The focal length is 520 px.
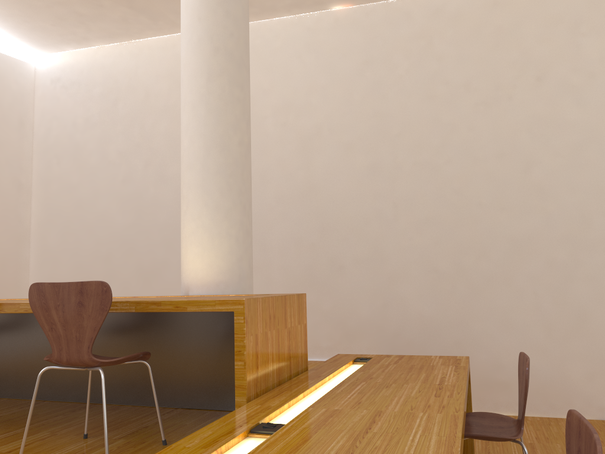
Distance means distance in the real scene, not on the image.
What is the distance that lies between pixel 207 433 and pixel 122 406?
64.3 inches

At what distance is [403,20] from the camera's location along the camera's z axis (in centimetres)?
453

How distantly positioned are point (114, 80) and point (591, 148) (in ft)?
14.7

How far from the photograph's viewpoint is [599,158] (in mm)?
3947

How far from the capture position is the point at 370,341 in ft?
14.3

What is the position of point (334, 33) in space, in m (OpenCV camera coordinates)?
(0.28, -1.74, 4.71)

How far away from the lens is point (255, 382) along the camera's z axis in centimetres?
205

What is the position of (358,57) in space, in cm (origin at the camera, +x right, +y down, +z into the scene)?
(50, -150, 462)

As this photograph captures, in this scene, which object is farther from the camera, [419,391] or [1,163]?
[1,163]

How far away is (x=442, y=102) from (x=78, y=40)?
373 cm

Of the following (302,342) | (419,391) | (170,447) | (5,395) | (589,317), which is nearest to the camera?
(170,447)

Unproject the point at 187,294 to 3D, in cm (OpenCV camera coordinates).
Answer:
(-66, 39, 299)

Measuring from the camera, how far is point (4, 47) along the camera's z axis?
5.56m

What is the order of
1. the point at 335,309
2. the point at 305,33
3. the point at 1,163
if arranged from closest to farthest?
the point at 335,309 → the point at 305,33 → the point at 1,163

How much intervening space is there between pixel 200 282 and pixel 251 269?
324mm

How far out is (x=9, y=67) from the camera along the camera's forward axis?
17.9 ft

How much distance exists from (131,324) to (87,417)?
74 centimetres

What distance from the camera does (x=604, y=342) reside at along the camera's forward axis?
12.5 feet

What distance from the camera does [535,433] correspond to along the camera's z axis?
349 centimetres

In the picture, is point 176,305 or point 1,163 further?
point 1,163

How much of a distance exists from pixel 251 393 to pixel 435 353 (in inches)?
100

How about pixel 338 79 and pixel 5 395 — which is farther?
pixel 338 79

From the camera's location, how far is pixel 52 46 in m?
5.57
